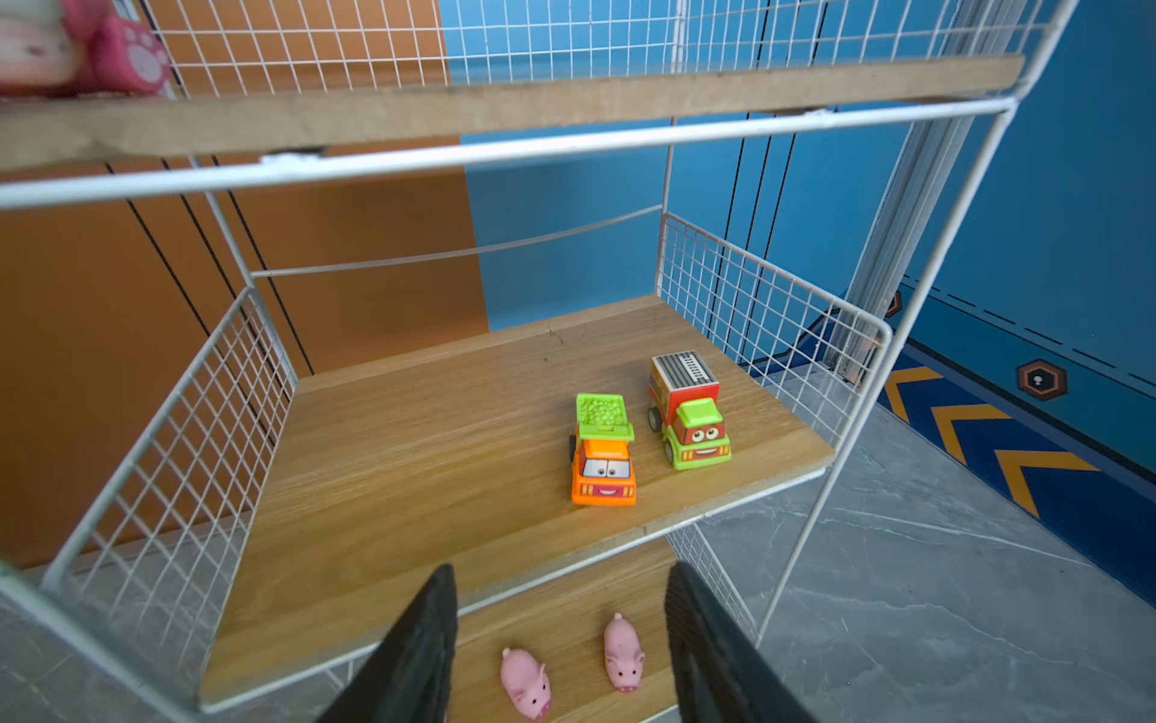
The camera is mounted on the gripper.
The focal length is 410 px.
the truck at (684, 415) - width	3.9 cm
